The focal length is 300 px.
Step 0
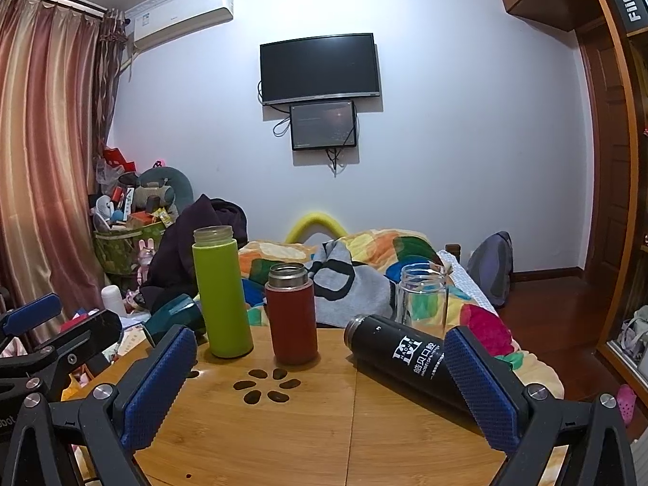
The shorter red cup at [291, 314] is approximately 60 mm in width.
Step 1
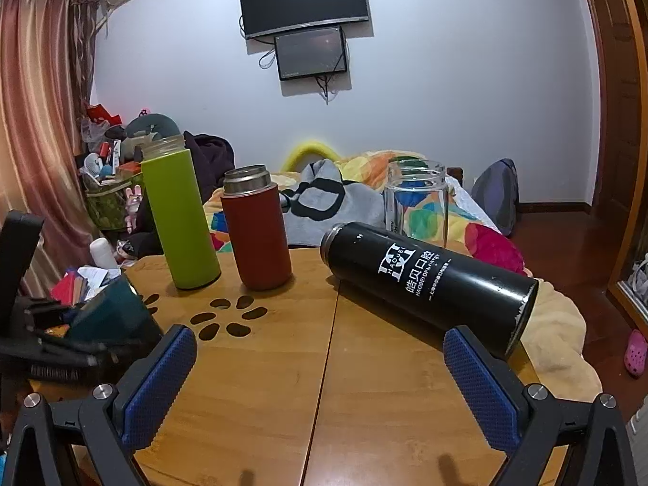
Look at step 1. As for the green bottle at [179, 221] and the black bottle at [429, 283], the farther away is the green bottle.
